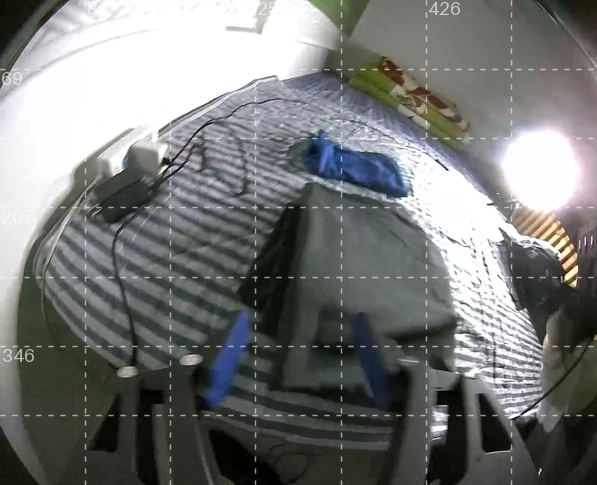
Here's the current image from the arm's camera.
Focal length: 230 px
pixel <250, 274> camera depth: 250 millimeters
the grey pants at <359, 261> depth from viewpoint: 250 millimeters
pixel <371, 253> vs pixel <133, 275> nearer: Pixel <133, 275>
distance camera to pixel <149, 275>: 211 millimeters
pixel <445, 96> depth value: 1249 millimeters
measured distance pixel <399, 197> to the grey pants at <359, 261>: 293 millimeters
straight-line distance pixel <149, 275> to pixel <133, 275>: 20 millimeters
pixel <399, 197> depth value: 462 millimeters
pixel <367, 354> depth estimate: 84 millimeters
